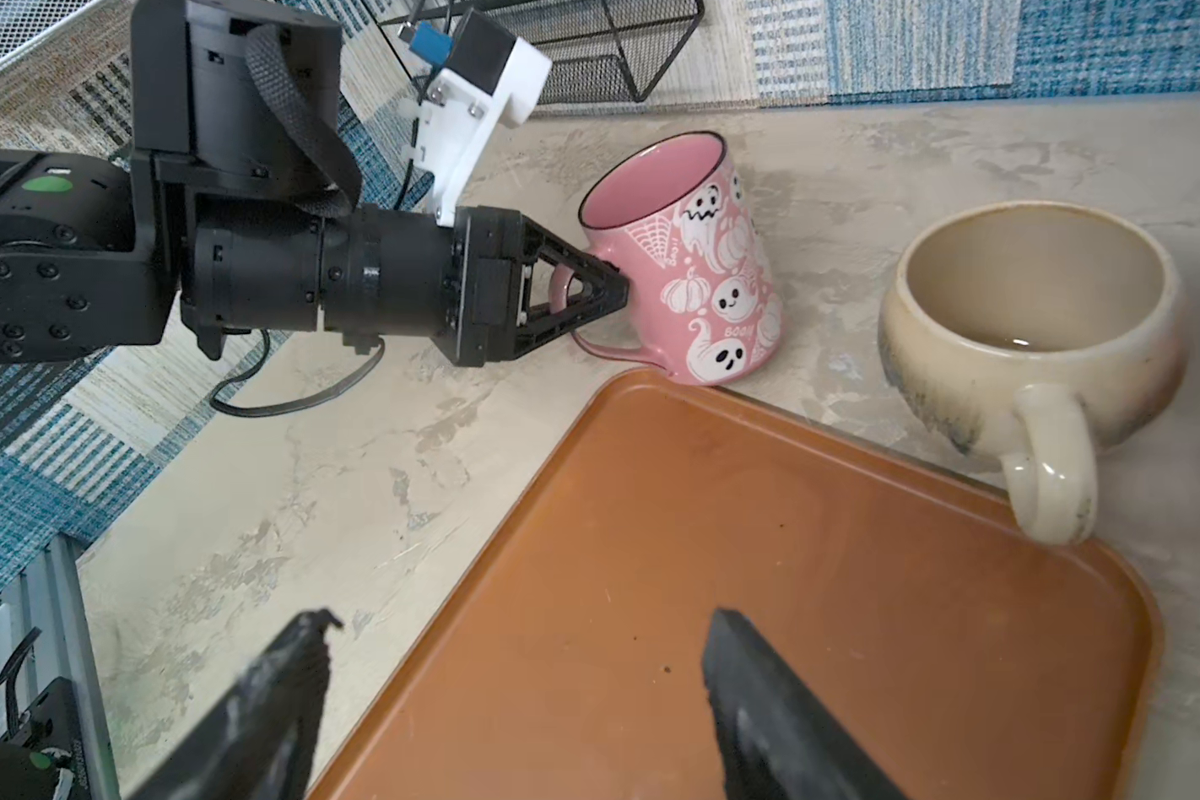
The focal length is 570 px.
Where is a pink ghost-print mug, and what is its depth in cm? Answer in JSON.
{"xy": [664, 217], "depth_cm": 28.4}
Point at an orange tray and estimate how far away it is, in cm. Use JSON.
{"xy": [974, 645], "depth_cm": 23.0}
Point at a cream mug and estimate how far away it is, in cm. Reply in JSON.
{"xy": [1080, 322], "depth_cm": 24.9}
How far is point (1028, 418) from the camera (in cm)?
20.8
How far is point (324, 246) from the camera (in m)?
0.238
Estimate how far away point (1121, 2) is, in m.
0.365
